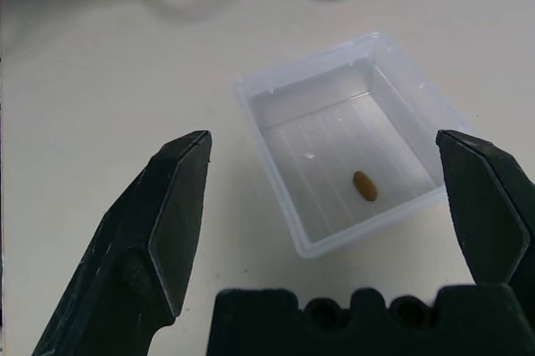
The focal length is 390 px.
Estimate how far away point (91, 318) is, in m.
0.063
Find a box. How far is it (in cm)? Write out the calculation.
Pixel: (348, 109)
Endpoints: (267, 171), (447, 102)
Size in pixels = √((447 − 267)² + (171 − 102)²) = 193 px
Actual size ≈ 11.8 cm
Distance from the camera = focal length × actual size / size in pixels = 390 × 11.8 / 193 = 23.8 cm
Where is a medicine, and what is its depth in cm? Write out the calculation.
Pixel: (363, 183)
Endpoints: (354, 173), (375, 198)
Size in pixels = √((375 − 354)² + (198 − 173)²) = 33 px
Actual size ≈ 1.9 cm
Distance from the camera = focal length × actual size / size in pixels = 390 × 1.9 / 33 = 22.5 cm
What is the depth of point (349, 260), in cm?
19.8
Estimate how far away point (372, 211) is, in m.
0.212
